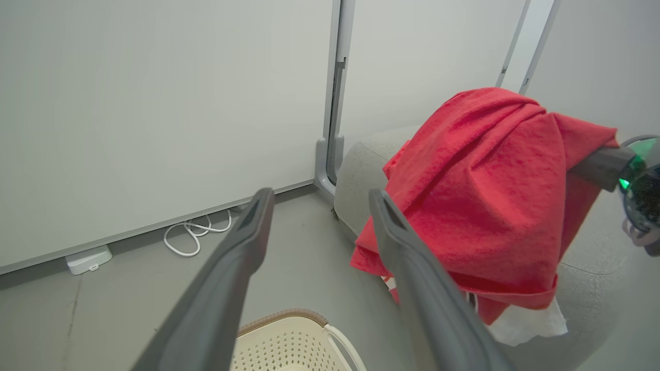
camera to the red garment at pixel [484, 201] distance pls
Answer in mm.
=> 139 millimetres.
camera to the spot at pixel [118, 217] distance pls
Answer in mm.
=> 622 millimetres.
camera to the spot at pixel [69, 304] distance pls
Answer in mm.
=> 541 millimetres.
